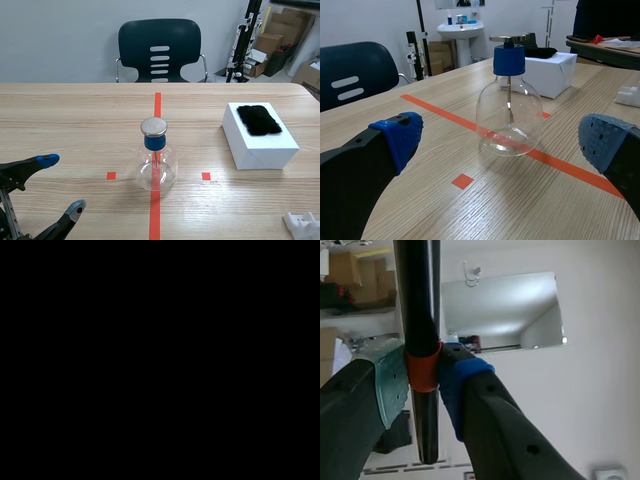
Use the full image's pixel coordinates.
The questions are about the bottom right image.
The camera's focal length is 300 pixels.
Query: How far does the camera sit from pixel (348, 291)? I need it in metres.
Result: 1.96
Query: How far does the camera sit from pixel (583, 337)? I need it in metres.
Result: 2.27
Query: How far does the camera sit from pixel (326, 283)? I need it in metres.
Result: 1.78
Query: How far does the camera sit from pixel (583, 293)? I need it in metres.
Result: 2.29
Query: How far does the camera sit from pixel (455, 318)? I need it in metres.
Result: 2.28
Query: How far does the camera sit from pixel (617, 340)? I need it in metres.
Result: 2.26
